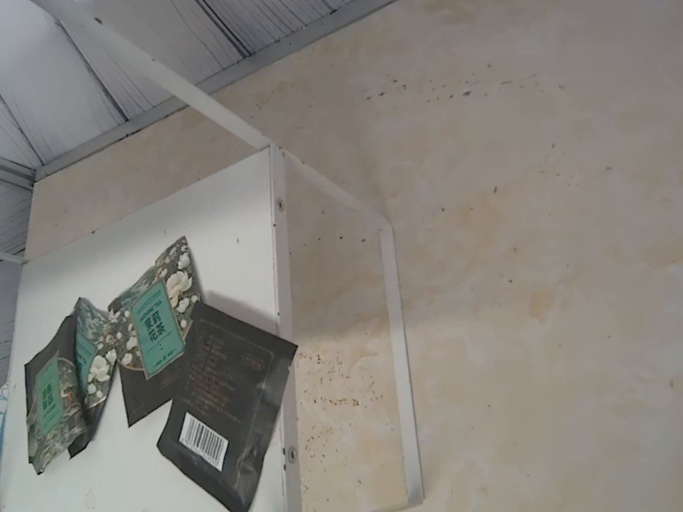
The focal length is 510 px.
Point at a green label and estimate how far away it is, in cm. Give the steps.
Location: (160, 341)
Edge pixels: (149, 290), (166, 365)
Size in pixels = √((166 − 149)² + (365 − 290)²) = 77 px
Physical size ≈ 4.8 cm
Depth = focal length × physical size ÷ size in pixels = 510 × 4.8 ÷ 77 = 31.8 cm
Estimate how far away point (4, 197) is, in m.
0.822
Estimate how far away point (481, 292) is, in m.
0.366
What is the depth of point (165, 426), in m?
0.303
